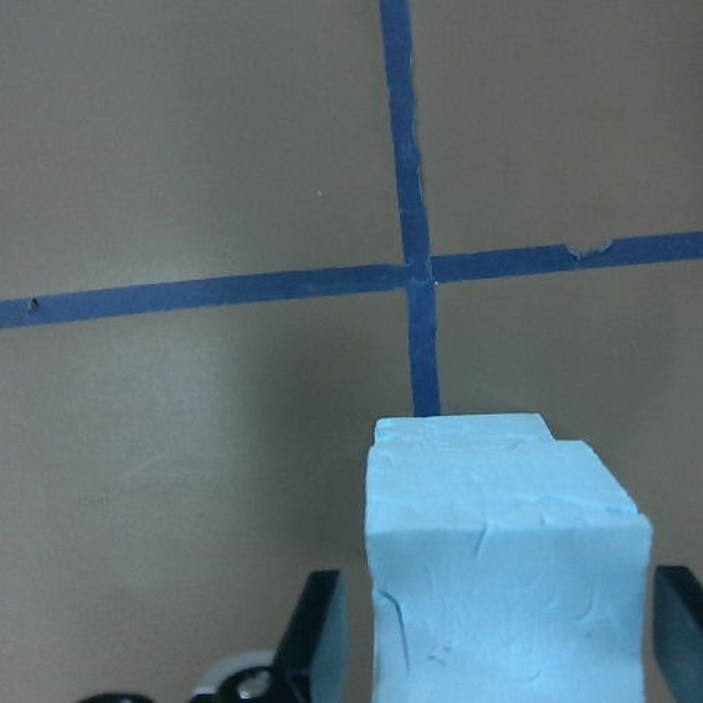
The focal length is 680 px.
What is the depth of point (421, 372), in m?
0.252
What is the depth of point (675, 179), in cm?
24.3
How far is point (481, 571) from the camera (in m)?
0.143
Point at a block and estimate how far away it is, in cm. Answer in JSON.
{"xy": [508, 545], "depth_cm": 14.3}
